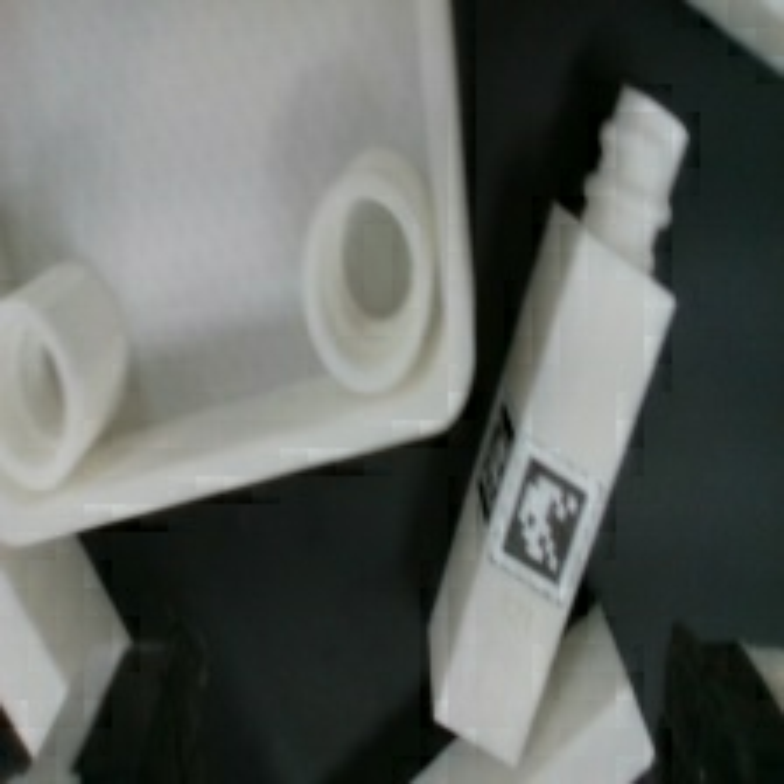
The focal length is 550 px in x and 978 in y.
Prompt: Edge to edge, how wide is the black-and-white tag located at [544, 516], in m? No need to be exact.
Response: 0.03 m.

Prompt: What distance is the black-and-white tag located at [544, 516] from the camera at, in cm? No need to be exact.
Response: 17 cm.

